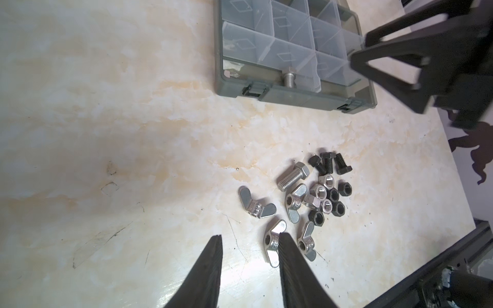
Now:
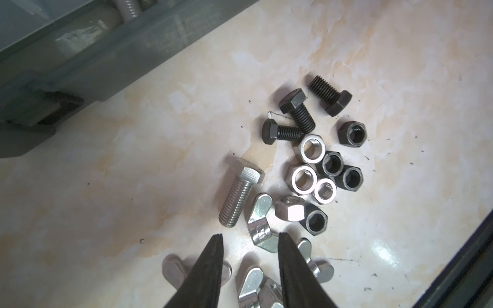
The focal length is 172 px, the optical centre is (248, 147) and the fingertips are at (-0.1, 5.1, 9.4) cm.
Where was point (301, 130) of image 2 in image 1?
[326, 170]
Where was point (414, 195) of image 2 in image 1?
[362, 244]
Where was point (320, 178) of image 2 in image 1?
[327, 198]
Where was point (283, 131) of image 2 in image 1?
[320, 164]
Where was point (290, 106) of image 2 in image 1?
[325, 156]
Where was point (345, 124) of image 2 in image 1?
[342, 183]
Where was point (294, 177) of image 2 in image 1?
[317, 188]
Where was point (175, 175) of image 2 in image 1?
[267, 150]
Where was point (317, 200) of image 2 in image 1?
[322, 208]
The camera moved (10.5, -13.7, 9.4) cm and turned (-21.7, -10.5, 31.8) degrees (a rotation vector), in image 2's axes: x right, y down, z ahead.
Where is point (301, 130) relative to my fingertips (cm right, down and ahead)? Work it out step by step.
Same point in image 1: (326, 170)
Lens distortion: small
With the camera's turn undone = (326, 170) rotated by (21.7, 10.5, -31.8) degrees = (355, 42)
Shift in y = 42 − 130 = -88 px
Pixels from centre = 42 − 147 = -105 px
Depth = (focal length × move down − pixels from centre × move ahead) / shift = (172 × (-13.7) − (-105) × 9.4) / (-88) = (-2356.4 − (-987)) / (-88) = -1369.4 / (-88) = 15.6 cm
Right of the camera ≈ 4.7 cm
Down from the camera ≈ -1.4 cm
From the fingertips = (right, down, depth) − fingertips = (4.7, -1.4, 15.6) − (-0.1, 5.1, 9.4) = (4.8, -6.5, 6.2) cm
Between the fingers? no
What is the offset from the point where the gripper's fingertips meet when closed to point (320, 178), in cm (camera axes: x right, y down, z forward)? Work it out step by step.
Same point in image 1: (327, 198)
Lens distortion: small
With the camera's turn undone = (327, 198) rotated by (21.7, 10.5, -31.8) degrees = (368, 72)
Shift in y = 72 − 178 = -106 px
Pixels from centre = 72 − 147 = -75 px
Depth = (focal length × move down − pixels from centre × move ahead) / shift = (172 × (-13.7) − (-75) × 9.4) / (-106) = (-2356.4 − (-705)) / (-106) = -1651.4 / (-106) = 15.6 cm
Right of the camera = (x − centre x) × depth / focal length = (320 − 248) × 15.6 / 172 = 6.5 cm
Down from the camera = (y − centre y) × depth / focal length = (178 − 147) × 15.6 / 172 = 2.8 cm
From the fingertips = (right, down, depth) − fingertips = (6.5, 2.8, 15.6) − (-0.1, 5.1, 9.4) = (6.6, -2.3, 6.2) cm
Between the fingers? no
